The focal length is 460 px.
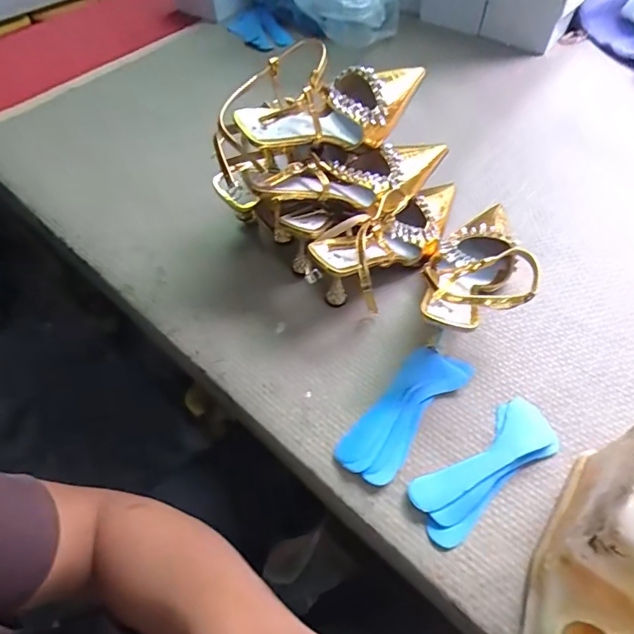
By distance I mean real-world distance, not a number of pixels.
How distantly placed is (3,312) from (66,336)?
0.18 m

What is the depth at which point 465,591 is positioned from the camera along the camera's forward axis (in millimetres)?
377

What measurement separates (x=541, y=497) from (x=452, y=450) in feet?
0.28

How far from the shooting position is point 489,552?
0.39 metres

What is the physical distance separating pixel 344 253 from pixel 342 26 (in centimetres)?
61.4

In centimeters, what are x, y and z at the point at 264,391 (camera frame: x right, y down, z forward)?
(-5.6, 7.9, 48.7)

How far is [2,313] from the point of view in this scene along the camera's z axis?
133.0 centimetres

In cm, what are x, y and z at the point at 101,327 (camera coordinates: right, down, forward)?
(-64.6, 3.0, 137.5)

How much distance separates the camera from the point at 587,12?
2.873ft

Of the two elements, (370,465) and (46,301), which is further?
(46,301)

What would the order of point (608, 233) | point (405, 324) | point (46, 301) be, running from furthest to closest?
point (46, 301) > point (608, 233) > point (405, 324)

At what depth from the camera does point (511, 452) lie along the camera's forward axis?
427mm

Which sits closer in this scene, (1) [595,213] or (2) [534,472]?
(2) [534,472]

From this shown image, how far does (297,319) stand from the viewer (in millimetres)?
544

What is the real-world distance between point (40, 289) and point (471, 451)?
1.27 m

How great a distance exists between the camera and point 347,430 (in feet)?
1.50

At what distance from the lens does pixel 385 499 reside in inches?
16.60

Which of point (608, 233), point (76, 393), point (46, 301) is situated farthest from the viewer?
point (76, 393)

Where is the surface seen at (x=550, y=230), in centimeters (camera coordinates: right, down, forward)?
(31.0, -11.5, 60.8)

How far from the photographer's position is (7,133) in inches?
39.49

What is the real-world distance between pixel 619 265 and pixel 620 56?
51.0 cm

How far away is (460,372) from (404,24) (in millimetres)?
812

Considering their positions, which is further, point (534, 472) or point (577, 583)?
point (534, 472)
